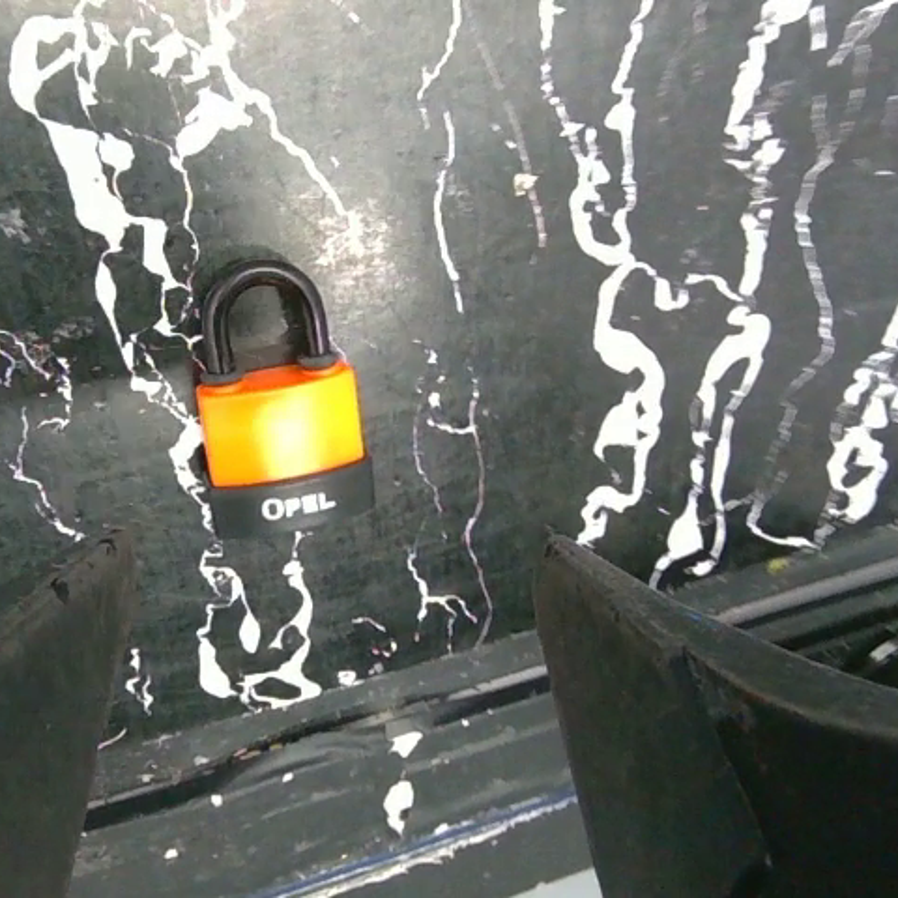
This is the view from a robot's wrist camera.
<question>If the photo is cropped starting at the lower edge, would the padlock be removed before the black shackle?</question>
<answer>yes</answer>
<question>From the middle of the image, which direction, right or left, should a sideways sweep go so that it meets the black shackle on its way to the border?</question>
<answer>left</answer>
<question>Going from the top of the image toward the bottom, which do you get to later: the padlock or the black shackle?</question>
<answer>the padlock</answer>
